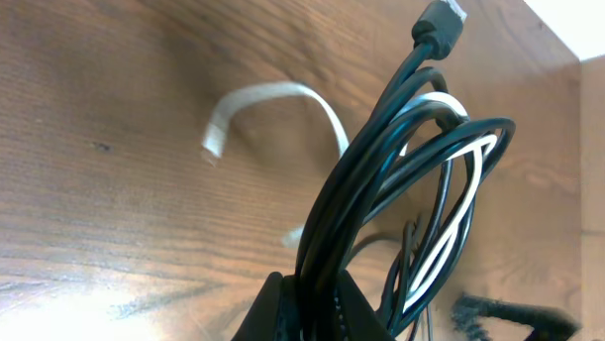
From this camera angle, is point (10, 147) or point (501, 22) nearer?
point (10, 147)

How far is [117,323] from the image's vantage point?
0.716ft

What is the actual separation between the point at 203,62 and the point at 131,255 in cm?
15.7

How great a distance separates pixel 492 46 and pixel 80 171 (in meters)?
0.599

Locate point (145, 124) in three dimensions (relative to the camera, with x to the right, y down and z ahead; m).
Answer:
(-0.115, -0.034, 0.236)

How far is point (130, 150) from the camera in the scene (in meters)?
0.229

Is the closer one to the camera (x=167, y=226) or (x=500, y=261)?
(x=167, y=226)

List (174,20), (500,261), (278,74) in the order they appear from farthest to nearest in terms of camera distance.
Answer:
(500,261) → (278,74) → (174,20)

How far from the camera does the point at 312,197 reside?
0.312 metres

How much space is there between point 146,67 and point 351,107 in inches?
7.88

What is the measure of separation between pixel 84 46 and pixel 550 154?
766mm

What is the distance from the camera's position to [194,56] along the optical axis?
25.9 cm

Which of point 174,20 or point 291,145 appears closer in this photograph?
point 174,20

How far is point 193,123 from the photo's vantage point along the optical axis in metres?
0.255

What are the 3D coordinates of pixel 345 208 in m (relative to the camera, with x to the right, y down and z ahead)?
(0.011, 0.010, 0.083)

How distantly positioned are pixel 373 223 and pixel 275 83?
7.15 inches

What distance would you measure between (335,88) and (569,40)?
2.302 feet

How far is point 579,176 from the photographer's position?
71.2cm

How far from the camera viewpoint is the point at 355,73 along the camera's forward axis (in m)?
0.354

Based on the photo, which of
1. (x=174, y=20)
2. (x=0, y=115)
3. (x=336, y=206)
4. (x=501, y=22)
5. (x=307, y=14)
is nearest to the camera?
(x=336, y=206)

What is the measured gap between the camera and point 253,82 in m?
0.286

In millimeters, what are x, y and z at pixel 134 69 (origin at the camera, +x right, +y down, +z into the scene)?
(-122, -73, 234)

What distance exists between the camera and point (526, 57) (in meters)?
0.598
